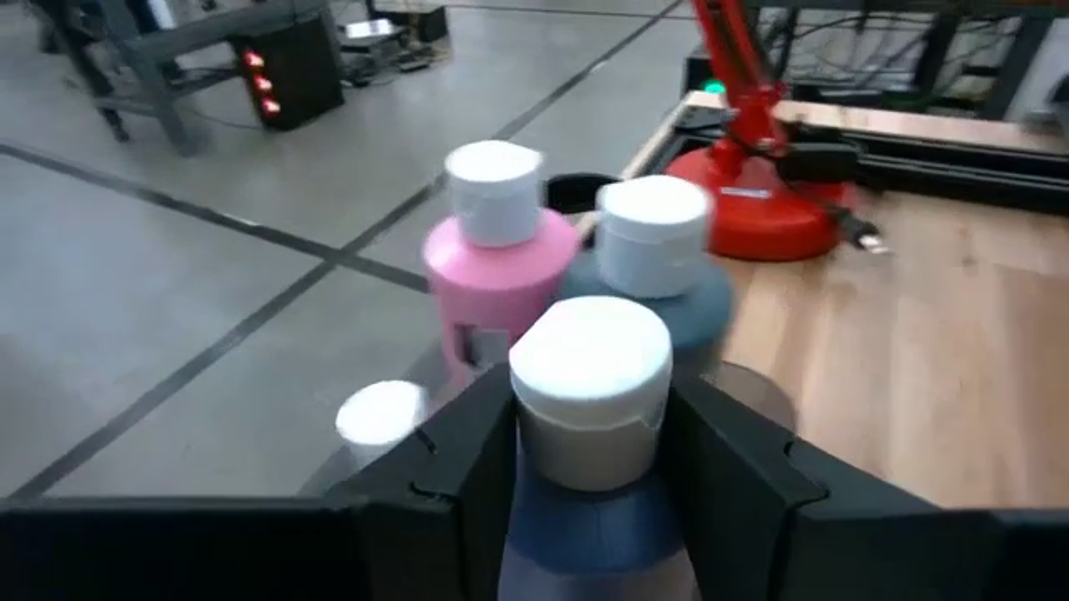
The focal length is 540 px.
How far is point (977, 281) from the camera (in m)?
0.360
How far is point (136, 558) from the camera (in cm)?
3.5
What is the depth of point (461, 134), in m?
2.864
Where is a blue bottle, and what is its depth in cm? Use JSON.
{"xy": [647, 264], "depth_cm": 13.4}
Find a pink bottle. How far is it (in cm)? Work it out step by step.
Pixel: (503, 247)
Opposite edges: (427, 269), (577, 236)
Apparent size = sqrt((577 - 427)^2 + (269 - 236)^2) = 154 px
Physical size ≈ 4.8 cm
Distance = focal length * physical size / apparent size = 540 * 4.8 / 154 = 16.8 cm
